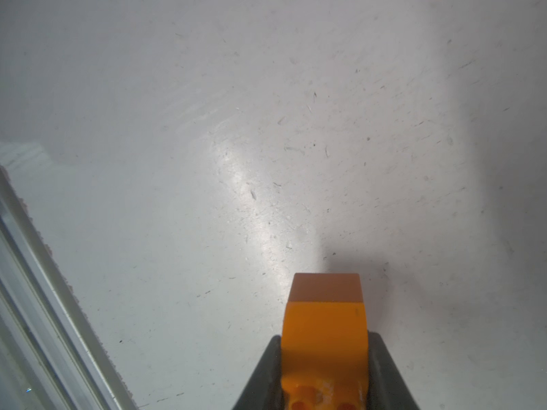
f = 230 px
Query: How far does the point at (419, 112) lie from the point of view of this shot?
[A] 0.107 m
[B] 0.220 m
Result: [A] 0.107 m
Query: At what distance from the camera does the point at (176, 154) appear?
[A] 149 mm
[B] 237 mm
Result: [A] 149 mm
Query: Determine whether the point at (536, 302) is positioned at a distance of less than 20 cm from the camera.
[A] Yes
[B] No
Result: [A] Yes
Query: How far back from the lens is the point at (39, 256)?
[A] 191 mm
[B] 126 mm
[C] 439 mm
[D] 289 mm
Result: [A] 191 mm
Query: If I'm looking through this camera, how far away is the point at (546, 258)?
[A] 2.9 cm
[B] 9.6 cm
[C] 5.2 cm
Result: [B] 9.6 cm
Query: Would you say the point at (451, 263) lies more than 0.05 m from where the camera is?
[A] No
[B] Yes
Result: [B] Yes
